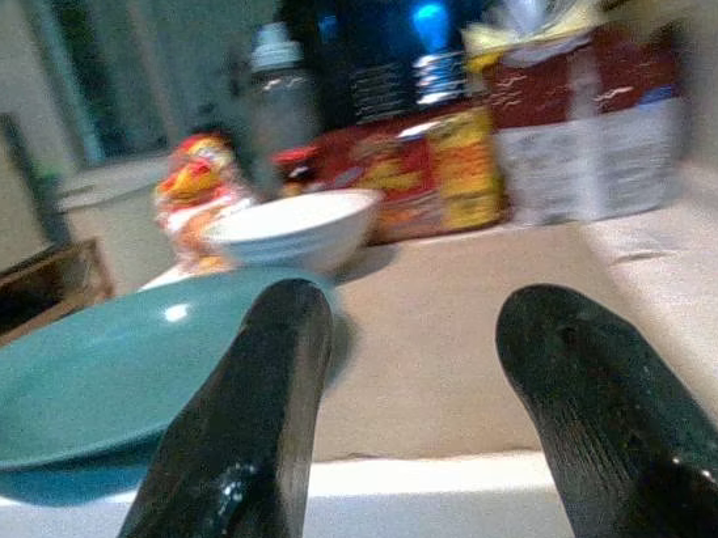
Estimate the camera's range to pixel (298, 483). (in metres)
0.067
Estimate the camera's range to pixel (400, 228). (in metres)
0.524
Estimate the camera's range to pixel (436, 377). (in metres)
0.264
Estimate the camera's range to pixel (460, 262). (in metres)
0.431
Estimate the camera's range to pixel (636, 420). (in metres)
0.061
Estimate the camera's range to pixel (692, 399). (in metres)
0.063
